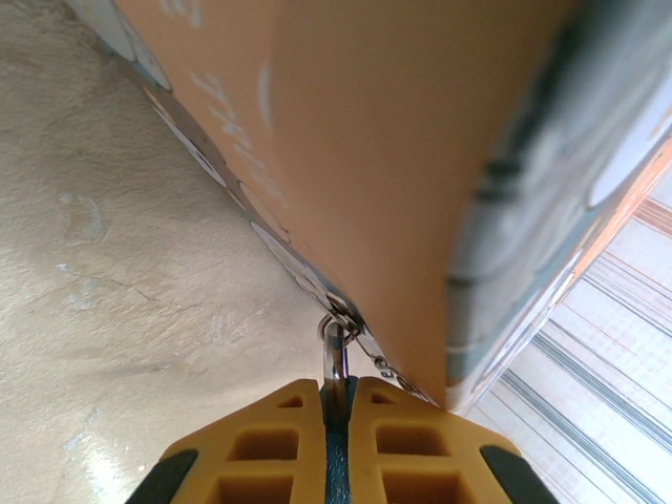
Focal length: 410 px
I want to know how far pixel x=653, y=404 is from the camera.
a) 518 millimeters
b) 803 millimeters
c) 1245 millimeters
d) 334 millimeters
a
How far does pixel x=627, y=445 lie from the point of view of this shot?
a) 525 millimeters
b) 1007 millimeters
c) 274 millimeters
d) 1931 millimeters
a
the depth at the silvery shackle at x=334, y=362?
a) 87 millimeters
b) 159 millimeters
a
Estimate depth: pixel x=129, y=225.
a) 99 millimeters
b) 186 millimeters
a
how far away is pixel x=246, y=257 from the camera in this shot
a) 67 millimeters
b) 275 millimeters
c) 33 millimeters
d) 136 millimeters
d
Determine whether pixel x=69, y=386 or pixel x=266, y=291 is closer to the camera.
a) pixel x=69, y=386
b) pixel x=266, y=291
a
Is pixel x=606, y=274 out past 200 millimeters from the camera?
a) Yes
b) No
a
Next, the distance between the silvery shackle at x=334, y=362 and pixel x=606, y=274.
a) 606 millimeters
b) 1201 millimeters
a
